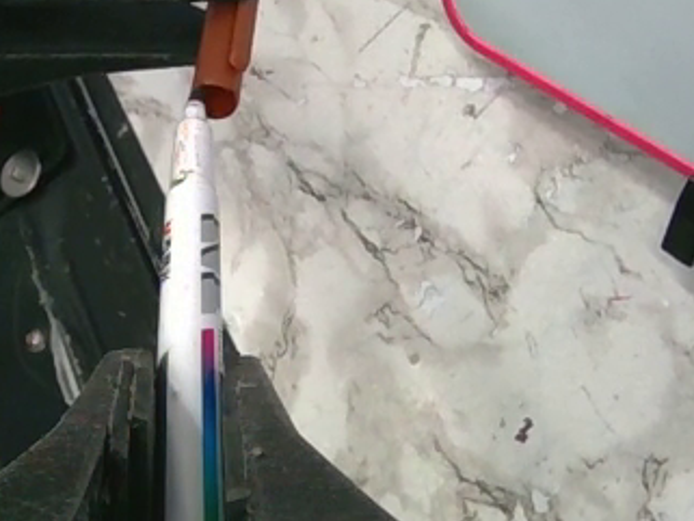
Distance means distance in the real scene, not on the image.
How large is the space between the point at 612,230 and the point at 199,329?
0.846 feet

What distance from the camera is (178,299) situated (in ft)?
0.488

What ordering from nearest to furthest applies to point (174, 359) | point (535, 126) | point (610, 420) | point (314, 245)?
point (174, 359) → point (610, 420) → point (535, 126) → point (314, 245)

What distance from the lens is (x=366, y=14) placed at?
1.474 feet

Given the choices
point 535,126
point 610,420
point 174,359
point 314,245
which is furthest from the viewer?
point 314,245

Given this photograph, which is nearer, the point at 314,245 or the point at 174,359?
the point at 174,359

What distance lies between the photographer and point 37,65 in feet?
0.681

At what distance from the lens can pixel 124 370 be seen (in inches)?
4.98

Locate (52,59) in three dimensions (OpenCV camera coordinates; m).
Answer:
(-0.067, -0.046, 0.208)

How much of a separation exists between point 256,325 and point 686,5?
22.2 centimetres

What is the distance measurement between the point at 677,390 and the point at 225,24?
0.217 meters

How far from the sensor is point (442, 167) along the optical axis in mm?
409

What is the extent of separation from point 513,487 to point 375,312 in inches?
3.61

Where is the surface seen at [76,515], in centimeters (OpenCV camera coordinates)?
(-2.4, 2.2, 8.0)

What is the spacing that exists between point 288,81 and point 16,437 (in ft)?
0.754

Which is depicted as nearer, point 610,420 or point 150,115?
point 610,420

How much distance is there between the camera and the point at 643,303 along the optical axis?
357 millimetres

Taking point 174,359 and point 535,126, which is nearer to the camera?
point 174,359

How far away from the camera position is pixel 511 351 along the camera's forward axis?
1.227ft

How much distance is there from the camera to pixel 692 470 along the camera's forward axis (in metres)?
0.335

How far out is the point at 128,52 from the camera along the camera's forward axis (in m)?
0.215

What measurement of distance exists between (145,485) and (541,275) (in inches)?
11.89

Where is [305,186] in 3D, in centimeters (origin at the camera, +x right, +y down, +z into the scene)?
(-2.0, -3.4, 43.7)
